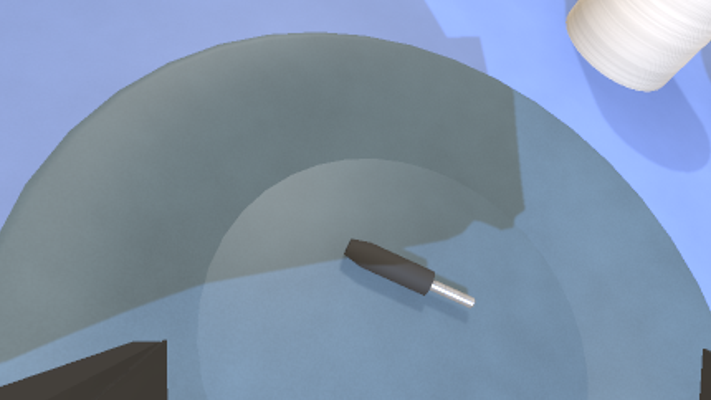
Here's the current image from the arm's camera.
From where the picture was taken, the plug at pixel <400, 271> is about 193 mm away.
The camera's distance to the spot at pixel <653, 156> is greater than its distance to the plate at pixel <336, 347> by 118 mm.
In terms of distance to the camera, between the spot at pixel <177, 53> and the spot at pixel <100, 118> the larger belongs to the spot at pixel <177, 53>.
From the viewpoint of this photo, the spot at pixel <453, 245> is 217 mm away.
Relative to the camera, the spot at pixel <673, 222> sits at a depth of 273 mm.
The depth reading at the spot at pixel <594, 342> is 210 mm.
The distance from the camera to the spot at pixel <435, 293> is 203 mm.
